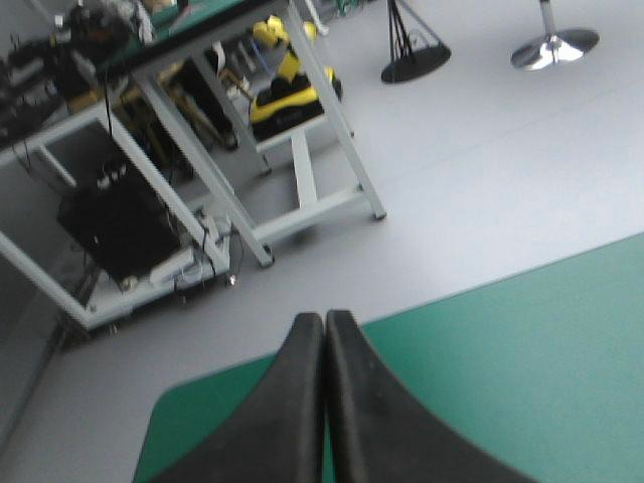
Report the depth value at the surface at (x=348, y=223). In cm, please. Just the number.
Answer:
200.9
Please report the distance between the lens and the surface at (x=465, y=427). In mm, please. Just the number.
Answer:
471
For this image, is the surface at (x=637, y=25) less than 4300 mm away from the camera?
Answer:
Yes.
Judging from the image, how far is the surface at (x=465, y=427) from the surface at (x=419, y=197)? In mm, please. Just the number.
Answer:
1532
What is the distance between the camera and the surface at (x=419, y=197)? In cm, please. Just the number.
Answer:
195.6
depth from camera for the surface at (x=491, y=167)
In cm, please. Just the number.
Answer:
191.5
